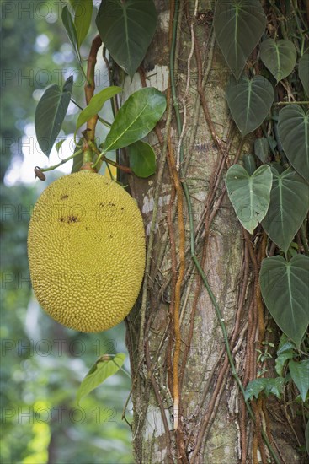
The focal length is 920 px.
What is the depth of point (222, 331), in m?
1.877
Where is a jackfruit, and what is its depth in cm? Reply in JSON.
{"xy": [87, 251], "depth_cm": 180.6}
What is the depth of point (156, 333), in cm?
192.2
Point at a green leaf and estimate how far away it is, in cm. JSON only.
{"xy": [51, 114], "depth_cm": 208.2}
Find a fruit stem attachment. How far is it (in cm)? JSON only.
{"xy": [89, 95], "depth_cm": 211.5}
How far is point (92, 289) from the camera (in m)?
1.805
